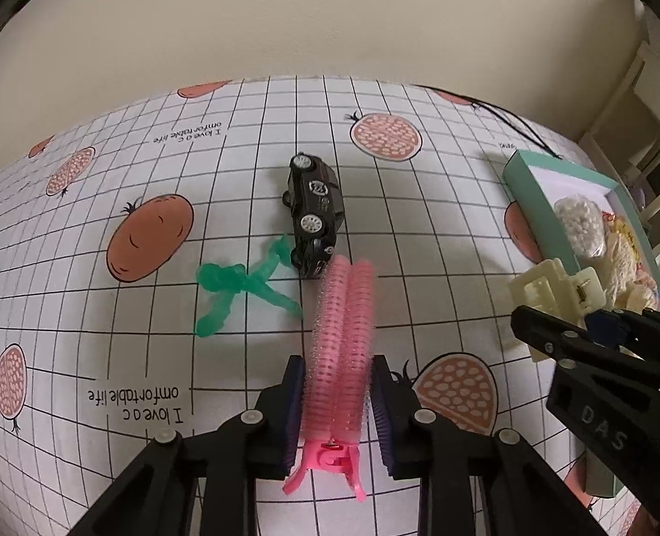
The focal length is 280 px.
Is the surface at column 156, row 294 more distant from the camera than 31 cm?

No

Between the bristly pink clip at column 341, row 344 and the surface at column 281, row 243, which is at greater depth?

The surface at column 281, row 243

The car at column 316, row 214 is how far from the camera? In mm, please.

138 mm

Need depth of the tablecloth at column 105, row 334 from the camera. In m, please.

0.127 m

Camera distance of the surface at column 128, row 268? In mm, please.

148 mm

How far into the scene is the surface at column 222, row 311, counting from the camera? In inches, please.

5.6 in

